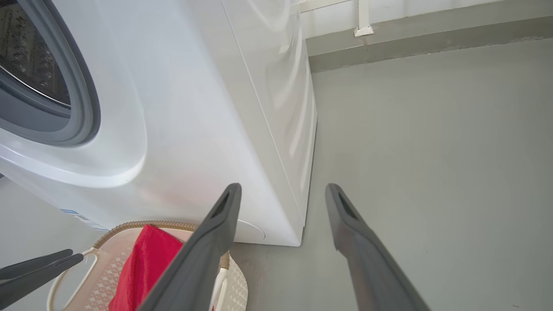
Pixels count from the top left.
Prompt: please estimate depth for the surface at <164, 184>
(in mm) Reply in plain English.
Response: It's about 311 millimeters away.

Prompt: From where the camera sits, does the surface at <119, 180> lie nearer than the surface at <101, 44>?
Response: no

Prompt: So how much further back is the surface at <75, 248> than the surface at <267, 116>, then? (in mm) Reply in plain English.
Response: It's 354 millimeters farther away.

Prompt: Estimate depth: the surface at <249, 66>. (in mm) Reply in plain English.
Response: It's 218 millimeters away.

